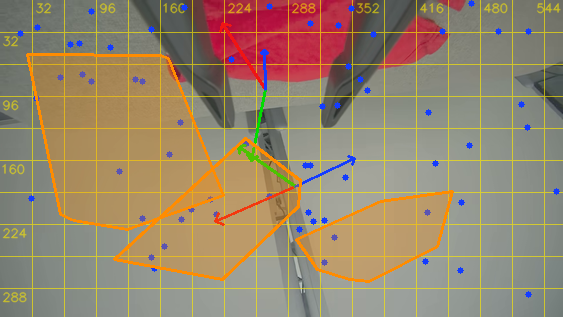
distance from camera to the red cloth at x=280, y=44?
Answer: 8.9in
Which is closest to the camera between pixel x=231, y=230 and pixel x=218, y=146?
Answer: Pixel x=231, y=230
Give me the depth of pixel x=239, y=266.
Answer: 17.6in
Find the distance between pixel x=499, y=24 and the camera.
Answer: 11.1in
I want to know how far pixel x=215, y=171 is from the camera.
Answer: 21.7in
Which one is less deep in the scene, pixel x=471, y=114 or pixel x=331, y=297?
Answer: Pixel x=331, y=297
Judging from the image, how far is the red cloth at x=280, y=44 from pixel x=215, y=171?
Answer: 16.0in
